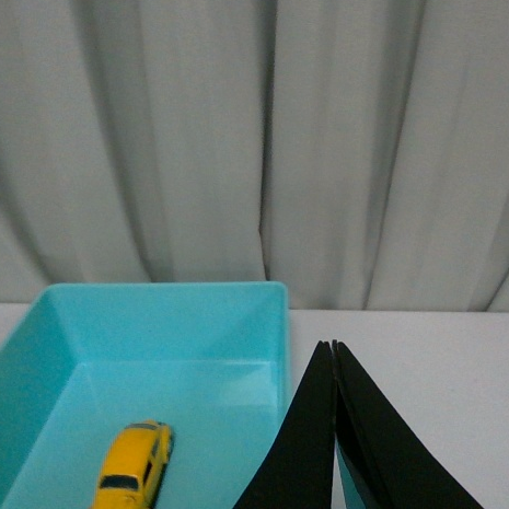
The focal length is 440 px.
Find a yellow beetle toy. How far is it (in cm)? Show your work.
Pixel: (135, 467)
Edges: (105, 458), (162, 477)
Span in pixels = sqrt((162 - 105)^2 + (477 - 458)^2) = 60 px
Actual span: about 4.9 cm
Distance = focal length * actual span / span in pixels = 440 * 4.9 / 60 = 35.9 cm
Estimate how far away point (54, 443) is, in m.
0.394
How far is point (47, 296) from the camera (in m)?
0.422
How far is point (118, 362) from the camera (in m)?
0.478
